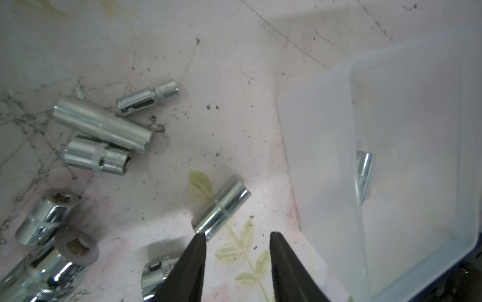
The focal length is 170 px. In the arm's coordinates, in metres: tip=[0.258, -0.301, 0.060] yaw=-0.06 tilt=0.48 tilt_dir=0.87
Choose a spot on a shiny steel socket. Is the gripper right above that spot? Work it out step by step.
Shiny steel socket: at (233, 194)
Where the gripper would land: (225, 216)
Gap right in the image ≈ 0.007 m
Gap up in the image ≈ 0.014 m
Image right, in the arm's axes = (cos(yaw), sin(yaw)) = (cos(-0.06), sin(-0.06)) = (0.998, -0.060)
Image up, in the arm's axes = (-sin(yaw), cos(yaw)) = (0.060, 0.998)
Move = gap right × image right + gap up × image up = 0.007 × (0.998, -0.060) + 0.014 × (0.060, 0.998) = (0.008, 0.014) m
Goal = tip + move = (0.258, -0.301) + (0.008, 0.014) = (0.266, -0.287) m
Distance to move = √(0.008² + 0.014²) = 0.016 m
Lined up (within 0.02 m)? 0.016 < 0.02, so yes
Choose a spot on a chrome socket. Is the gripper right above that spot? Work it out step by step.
Chrome socket: at (143, 99)
Where the gripper would land: (225, 216)
Gap right in the image ≈ -0.051 m
Gap up in the image ≈ 0.077 m
Image right, in the arm's axes = (cos(yaw), sin(yaw)) = (cos(-0.06), sin(-0.06)) = (0.998, -0.060)
Image up, in the arm's axes = (-sin(yaw), cos(yaw)) = (0.060, 0.998)
Move = gap right × image right + gap up × image up = -0.051 × (0.998, -0.060) + 0.077 × (0.060, 0.998) = (-0.046, 0.080) m
Goal = tip + move = (0.258, -0.301) + (-0.046, 0.080) = (0.212, -0.221) m
Distance to move = √((-0.046)² + 0.080²) = 0.092 m
Lined up (within 0.02 m)? 0.092 ≥ 0.02, so no
